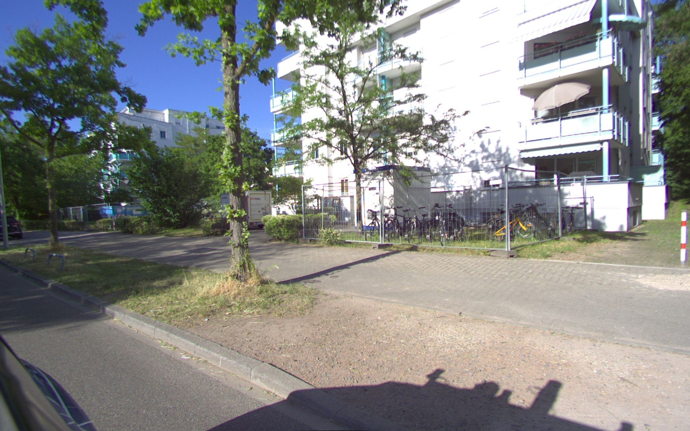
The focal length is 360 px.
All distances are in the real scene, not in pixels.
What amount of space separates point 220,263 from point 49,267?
17.0 ft

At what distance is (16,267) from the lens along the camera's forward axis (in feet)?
35.2

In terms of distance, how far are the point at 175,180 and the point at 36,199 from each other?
29.6 metres

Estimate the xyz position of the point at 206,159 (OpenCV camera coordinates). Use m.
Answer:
(-16.42, -6.56, 44.12)

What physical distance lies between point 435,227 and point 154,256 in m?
8.96

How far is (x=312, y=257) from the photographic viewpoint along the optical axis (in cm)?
930

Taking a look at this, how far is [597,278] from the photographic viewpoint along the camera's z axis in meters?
5.64

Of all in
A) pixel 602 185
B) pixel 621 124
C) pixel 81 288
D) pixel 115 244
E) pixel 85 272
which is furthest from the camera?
pixel 115 244

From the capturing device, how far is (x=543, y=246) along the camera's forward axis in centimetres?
879

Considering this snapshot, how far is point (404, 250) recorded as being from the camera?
32.3ft

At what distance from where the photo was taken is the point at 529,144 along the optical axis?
51.6ft

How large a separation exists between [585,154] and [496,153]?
12.6ft

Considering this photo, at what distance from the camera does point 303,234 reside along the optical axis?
12669 millimetres

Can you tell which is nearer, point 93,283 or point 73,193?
point 93,283

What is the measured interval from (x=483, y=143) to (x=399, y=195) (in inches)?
212

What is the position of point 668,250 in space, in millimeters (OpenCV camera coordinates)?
(7218, 782, 7876)

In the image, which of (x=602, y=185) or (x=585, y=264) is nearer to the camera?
(x=585, y=264)

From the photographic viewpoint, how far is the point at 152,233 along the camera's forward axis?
19828 millimetres

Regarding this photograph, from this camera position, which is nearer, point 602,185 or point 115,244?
point 602,185

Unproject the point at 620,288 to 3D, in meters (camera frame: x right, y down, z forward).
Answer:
(4.01, 1.03, 5.12)

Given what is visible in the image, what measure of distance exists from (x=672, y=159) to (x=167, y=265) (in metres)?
39.2

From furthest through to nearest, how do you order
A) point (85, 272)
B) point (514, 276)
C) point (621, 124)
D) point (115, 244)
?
point (115, 244) → point (621, 124) → point (85, 272) → point (514, 276)

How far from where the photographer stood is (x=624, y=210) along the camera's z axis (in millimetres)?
13095
